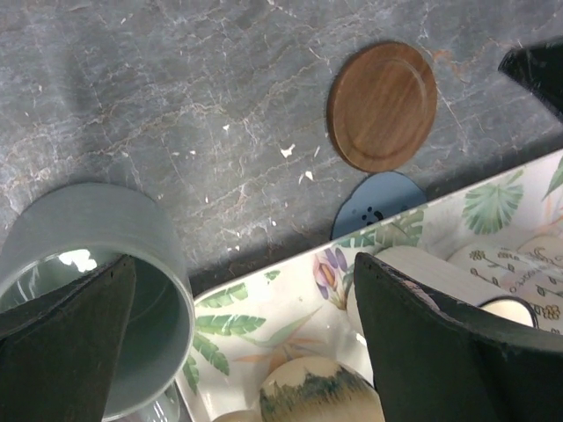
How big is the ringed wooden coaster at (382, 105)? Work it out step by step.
Actual size ≈ 8.7 cm
Edge pixels: (382, 43), (382, 170)
Apparent size = 170 − 43 = 127 px
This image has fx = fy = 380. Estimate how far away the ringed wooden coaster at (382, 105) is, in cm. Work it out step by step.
Depth = focal length × actual size ÷ apparent size = 380 × 8.7 ÷ 127 = 26.0 cm
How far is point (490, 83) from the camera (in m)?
0.300
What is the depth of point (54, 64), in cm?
20.0
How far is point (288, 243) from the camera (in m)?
0.283
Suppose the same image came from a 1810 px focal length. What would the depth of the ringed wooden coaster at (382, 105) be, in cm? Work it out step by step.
Depth = focal length × actual size ÷ apparent size = 1810 × 8.7 ÷ 127 = 124.0 cm
